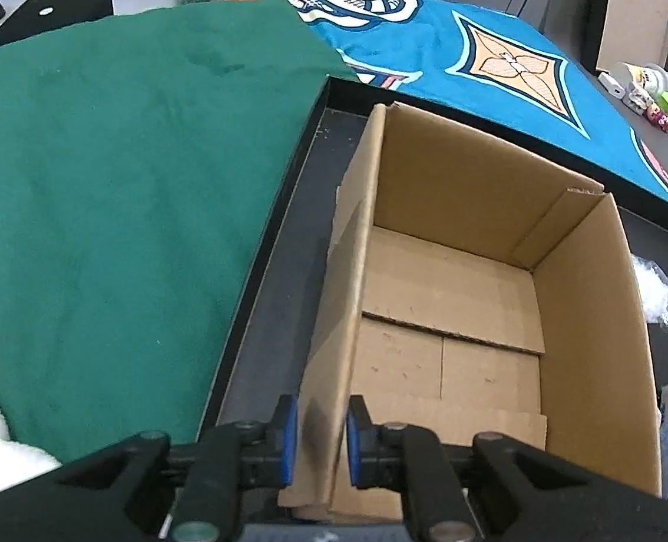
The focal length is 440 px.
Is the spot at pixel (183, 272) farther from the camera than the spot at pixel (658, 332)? no
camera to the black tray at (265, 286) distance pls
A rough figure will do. 26 centimeters
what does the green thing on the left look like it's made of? soft fabric
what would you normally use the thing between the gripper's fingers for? it's normally used for packing, storing or shipping things.
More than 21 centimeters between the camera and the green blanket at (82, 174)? yes
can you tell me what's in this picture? a robot gripper is at the wall of an open, empty cardboard box sitting in a black tray, with green and blue patterned fabric around it.
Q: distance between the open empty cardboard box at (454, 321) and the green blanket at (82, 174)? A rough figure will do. 28 centimeters
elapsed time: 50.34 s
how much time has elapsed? 50.34 seconds have elapsed.
